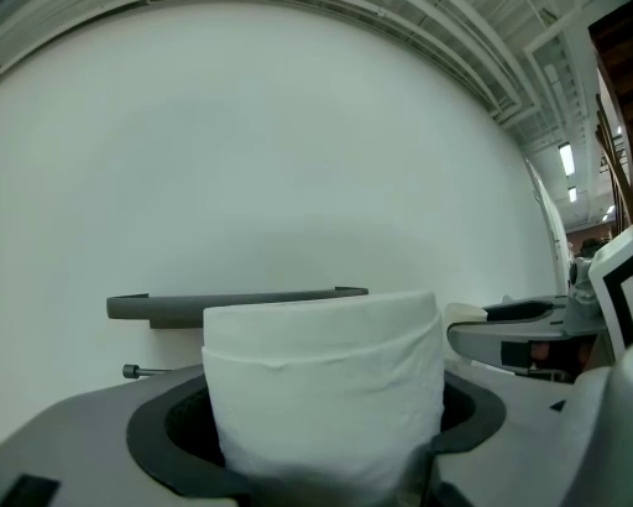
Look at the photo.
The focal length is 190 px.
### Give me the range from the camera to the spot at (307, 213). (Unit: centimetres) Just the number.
29.3

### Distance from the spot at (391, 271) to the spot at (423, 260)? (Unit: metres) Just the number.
0.093

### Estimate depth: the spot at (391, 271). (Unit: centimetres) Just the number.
32.2

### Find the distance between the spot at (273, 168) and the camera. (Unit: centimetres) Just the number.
29.1

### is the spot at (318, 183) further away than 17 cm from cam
yes

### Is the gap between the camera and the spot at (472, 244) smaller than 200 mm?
no

